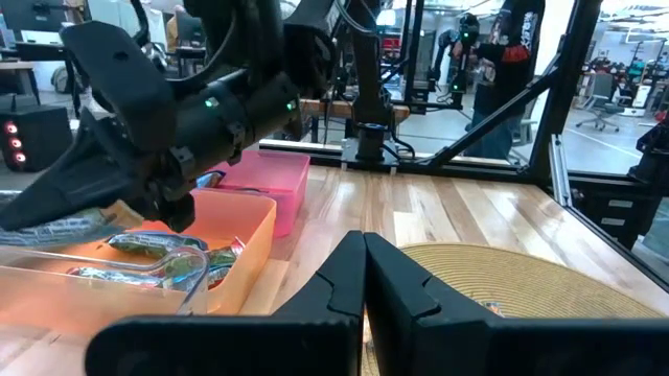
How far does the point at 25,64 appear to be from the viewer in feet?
10.891

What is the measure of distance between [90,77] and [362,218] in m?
0.420

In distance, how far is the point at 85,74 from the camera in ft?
0.532

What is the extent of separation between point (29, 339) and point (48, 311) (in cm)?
2.3

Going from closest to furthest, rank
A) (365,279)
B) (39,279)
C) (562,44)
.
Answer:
(365,279) → (39,279) → (562,44)

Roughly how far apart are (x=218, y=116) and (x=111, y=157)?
7.3 centimetres

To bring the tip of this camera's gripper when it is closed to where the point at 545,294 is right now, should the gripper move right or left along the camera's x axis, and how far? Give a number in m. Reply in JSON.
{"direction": "right", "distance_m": 0.226}

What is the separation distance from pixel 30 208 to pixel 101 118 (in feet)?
0.213

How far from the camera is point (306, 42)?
0.285 m

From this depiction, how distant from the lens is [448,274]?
0.406m

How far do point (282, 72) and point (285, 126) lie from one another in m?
0.047

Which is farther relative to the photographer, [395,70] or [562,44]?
[395,70]

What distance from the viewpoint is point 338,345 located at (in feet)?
0.111

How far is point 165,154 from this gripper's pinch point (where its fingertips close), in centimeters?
17.1

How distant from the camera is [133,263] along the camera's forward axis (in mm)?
376

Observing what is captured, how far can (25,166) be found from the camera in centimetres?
276.7

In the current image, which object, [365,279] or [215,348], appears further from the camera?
[365,279]

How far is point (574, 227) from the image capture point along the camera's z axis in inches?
21.79

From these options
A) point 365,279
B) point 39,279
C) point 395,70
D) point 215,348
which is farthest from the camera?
point 395,70

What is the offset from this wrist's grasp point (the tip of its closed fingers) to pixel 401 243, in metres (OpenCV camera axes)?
(0.080, 0.054, 0.362)

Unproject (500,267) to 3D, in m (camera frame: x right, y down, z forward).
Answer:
(0.206, 0.097, 0.426)

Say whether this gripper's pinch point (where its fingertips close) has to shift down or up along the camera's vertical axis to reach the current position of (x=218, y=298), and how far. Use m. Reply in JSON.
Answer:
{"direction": "down", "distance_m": 0.069}

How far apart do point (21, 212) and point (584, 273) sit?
22.05 inches

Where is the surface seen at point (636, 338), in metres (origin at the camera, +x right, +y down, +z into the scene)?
(0.031, 0.015, 0.035)

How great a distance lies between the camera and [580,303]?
369 millimetres

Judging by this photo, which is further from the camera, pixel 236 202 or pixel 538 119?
pixel 538 119

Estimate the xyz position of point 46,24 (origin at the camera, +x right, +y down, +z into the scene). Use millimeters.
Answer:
(-3080, -1766, 3554)
